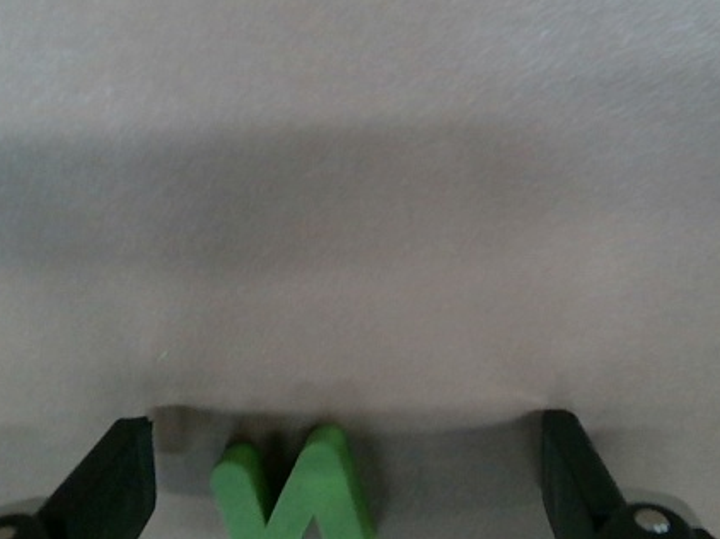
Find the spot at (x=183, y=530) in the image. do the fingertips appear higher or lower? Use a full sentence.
In the image, the fingertips appear higher than the spot at (x=183, y=530).
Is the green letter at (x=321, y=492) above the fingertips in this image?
No.
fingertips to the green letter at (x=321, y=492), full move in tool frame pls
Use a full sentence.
The arm brings its fingertips to the green letter at (x=321, y=492) by translating the gripper 4 millimeters left, 3 millimeters down and 23 millimeters back.
